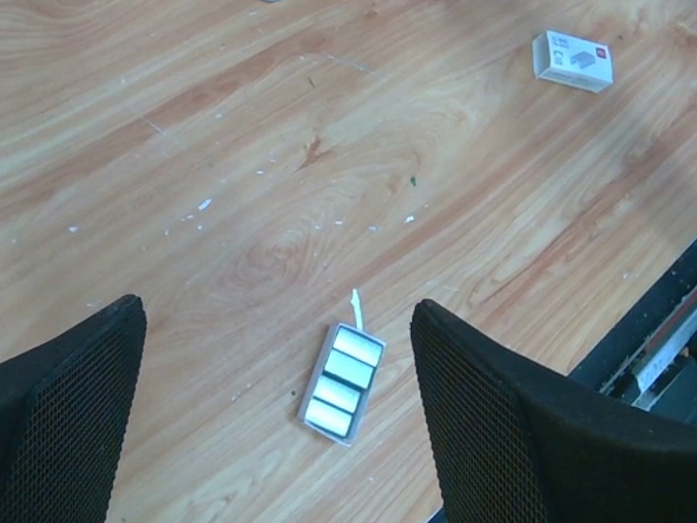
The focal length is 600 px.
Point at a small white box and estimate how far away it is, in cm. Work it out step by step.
Position in the image: (571, 61)
Edges: (532, 51), (611, 71)
Apparent size = √((611 − 532)² + (71 − 51)²) = 81 px
Actual size ≈ 5.9 cm
Distance from the camera = focal length × actual size / apparent size = 600 × 5.9 / 81 = 43.7 cm
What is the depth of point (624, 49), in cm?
45.9
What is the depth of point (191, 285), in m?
0.317
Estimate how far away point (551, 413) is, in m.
0.078
